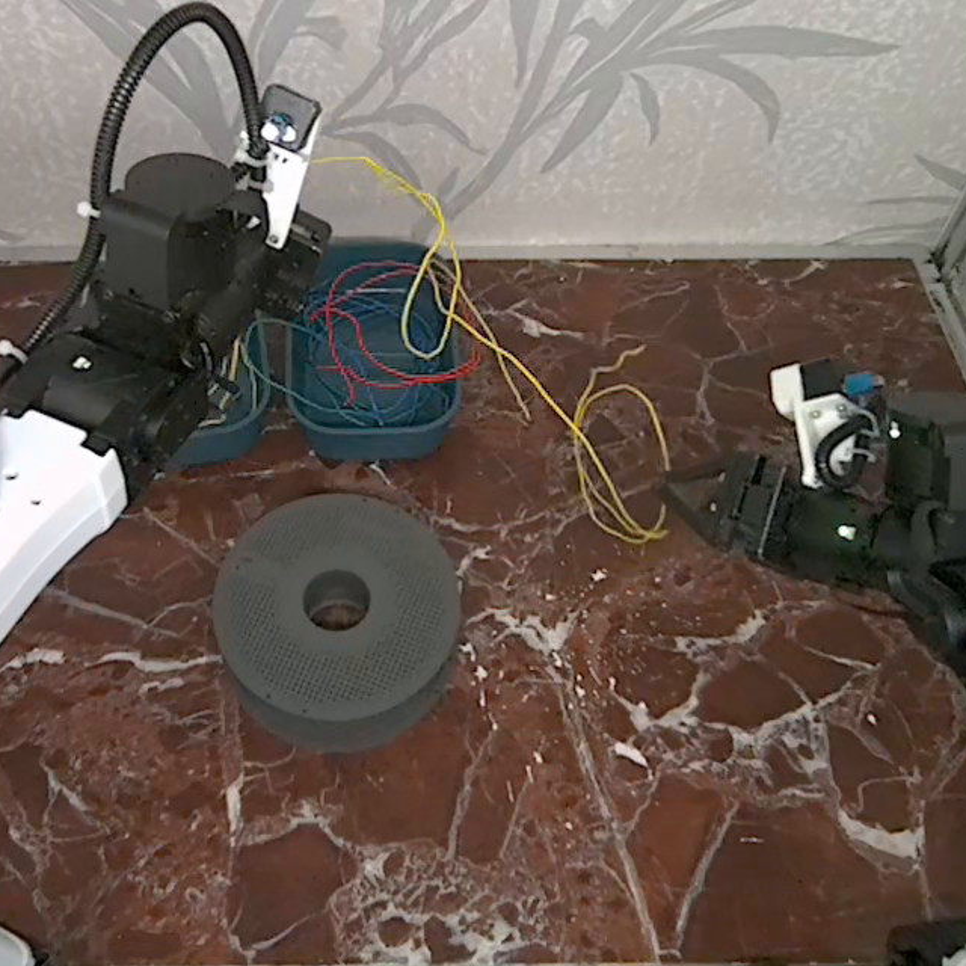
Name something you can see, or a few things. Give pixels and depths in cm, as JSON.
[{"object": "grey perforated cable spool", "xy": [337, 615], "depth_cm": 95.9}]
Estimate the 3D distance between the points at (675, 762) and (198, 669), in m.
0.395
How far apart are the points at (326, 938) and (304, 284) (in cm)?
47.7
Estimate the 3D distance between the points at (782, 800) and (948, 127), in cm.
71.0
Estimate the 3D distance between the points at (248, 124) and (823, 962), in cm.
71.4
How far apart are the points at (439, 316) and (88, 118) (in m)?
0.468
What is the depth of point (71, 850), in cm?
83.9
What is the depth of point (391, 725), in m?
0.901
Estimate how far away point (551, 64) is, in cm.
110.2
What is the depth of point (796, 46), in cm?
108.5
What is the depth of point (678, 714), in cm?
90.7
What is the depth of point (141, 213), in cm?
54.8
